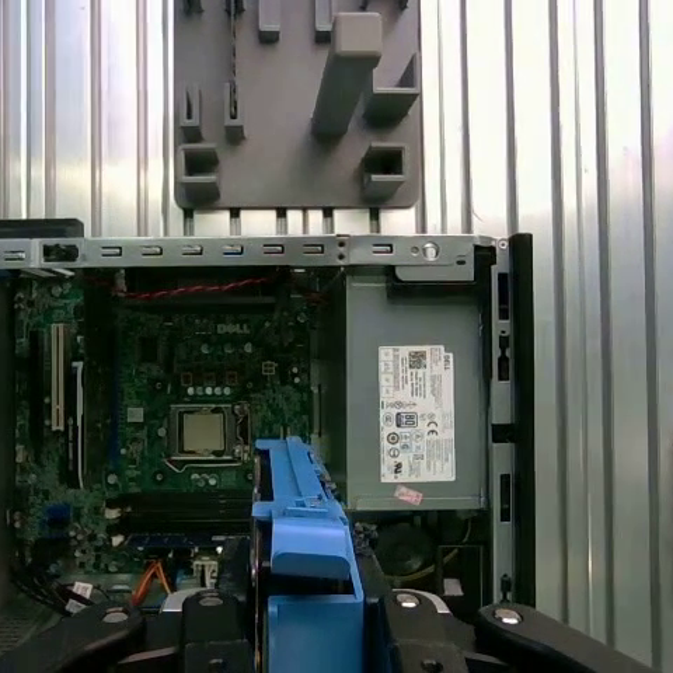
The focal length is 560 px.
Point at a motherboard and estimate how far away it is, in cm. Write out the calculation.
Pixel: (149, 391)
Edge pixels: (15, 425), (310, 429)
Size in the image = √((310 − 15)² + (429 − 425)²) = 295 px
Actual size ≈ 24.2 cm
Depth = focal length × actual size ÷ size in the image = 560 × 24.2 ÷ 295 = 45.9 cm
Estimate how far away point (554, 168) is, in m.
0.475
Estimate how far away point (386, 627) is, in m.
0.101
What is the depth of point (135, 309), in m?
0.455
